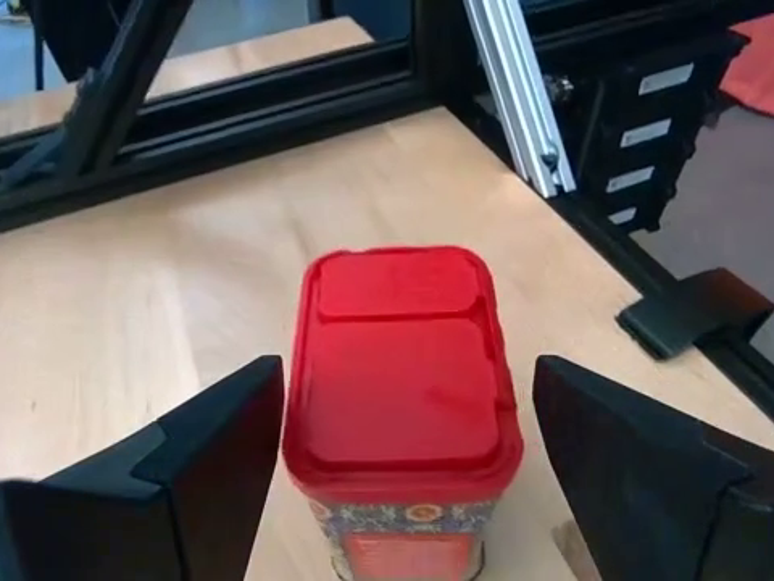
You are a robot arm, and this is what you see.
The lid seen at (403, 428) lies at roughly 99 millimeters from the camera.
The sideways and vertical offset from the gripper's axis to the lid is 2 millimeters to the left and 2 millimeters down.
